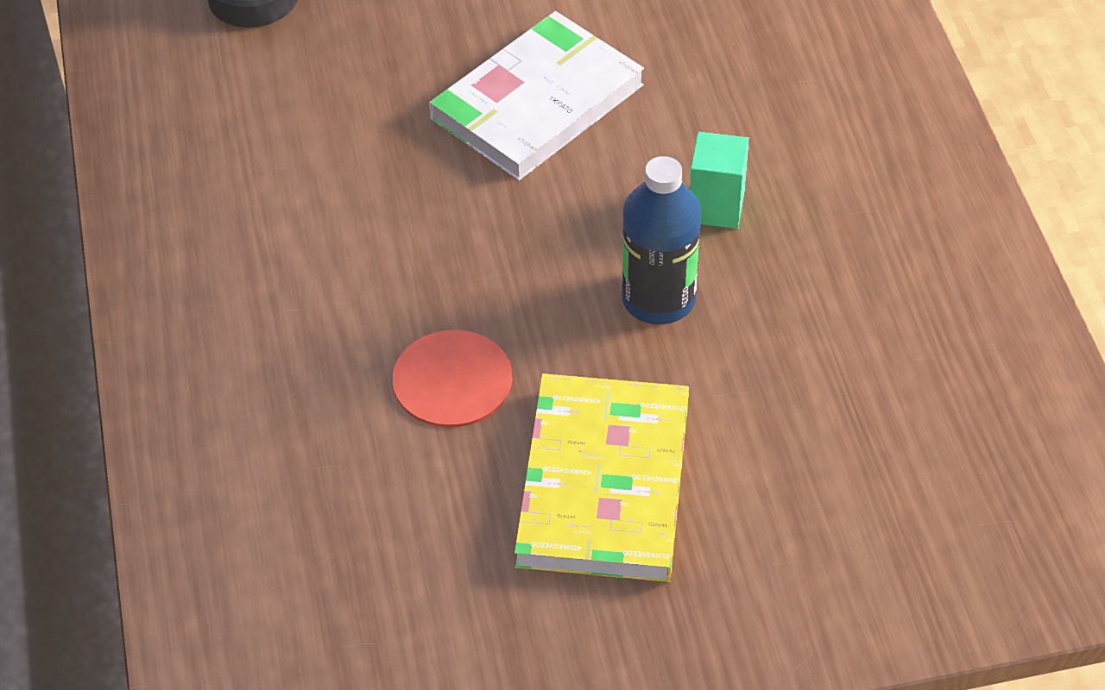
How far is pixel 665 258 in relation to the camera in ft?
5.868

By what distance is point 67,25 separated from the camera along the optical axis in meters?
2.105

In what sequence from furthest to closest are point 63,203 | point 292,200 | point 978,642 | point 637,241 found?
point 63,203 → point 292,200 → point 637,241 → point 978,642

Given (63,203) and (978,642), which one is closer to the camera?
(978,642)

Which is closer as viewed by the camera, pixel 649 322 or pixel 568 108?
pixel 649 322

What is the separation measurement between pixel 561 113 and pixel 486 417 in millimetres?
343

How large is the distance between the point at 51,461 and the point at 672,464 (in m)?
0.683

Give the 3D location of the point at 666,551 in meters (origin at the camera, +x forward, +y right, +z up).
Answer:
(1.685, 0.090, -0.163)

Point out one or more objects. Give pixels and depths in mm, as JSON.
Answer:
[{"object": "book", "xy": [536, 95], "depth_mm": 2003}, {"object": "bottle", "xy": [660, 245], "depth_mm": 1776}]

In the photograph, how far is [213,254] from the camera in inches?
75.41

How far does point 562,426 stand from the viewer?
1763 millimetres

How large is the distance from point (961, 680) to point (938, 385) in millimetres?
280

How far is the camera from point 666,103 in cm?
202.7

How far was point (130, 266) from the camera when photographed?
190.8cm

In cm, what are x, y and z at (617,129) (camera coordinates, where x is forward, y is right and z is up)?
(200.5, 6.1, 20.3)

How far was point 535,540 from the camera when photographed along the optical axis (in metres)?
1.693

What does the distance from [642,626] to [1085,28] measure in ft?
6.114

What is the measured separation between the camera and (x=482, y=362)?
5.999 feet
